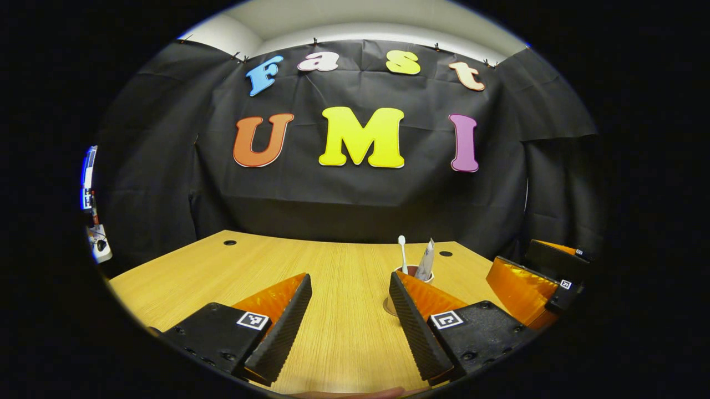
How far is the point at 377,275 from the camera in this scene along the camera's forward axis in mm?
413

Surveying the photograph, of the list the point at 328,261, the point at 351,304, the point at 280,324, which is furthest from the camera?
the point at 328,261

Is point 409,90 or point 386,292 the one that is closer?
point 386,292

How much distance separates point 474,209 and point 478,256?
0.847ft

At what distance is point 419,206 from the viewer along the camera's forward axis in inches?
25.64

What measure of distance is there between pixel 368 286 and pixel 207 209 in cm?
81.8

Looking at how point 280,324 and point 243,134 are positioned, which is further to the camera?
point 243,134

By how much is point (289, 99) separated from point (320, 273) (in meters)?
0.800

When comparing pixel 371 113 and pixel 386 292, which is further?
pixel 371 113

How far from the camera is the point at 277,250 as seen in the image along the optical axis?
525 millimetres

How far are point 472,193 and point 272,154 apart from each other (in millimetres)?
862

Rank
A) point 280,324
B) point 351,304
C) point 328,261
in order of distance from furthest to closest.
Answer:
point 328,261 > point 351,304 > point 280,324

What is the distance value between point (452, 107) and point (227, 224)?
122.6cm

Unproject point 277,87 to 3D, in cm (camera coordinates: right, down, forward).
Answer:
(-37.2, -65.2, 63.1)

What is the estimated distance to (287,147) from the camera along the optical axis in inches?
25.55

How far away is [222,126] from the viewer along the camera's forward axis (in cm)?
61.2

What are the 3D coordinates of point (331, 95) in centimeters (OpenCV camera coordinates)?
(-9.3, -54.0, 63.3)

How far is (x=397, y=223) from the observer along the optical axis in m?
0.657

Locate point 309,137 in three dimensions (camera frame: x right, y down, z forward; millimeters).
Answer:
(-175, -303, 646)

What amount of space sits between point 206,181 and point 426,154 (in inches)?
39.38

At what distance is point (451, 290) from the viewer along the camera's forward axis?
314mm

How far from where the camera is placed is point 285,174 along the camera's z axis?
0.653m

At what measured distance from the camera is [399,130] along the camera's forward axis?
25.06 inches
